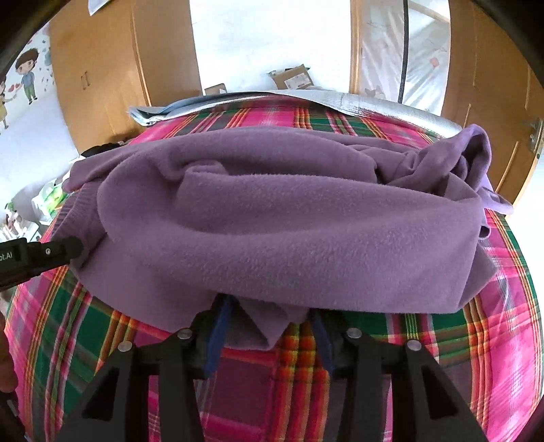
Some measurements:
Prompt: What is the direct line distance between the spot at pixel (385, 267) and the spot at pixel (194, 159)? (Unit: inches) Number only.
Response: 3.7

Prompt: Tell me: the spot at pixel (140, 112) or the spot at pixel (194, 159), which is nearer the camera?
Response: spot at pixel (194, 159)

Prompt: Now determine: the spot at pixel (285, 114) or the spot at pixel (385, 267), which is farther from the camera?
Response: spot at pixel (285, 114)

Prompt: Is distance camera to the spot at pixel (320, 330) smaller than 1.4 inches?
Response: No.

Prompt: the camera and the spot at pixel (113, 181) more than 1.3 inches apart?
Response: Yes.

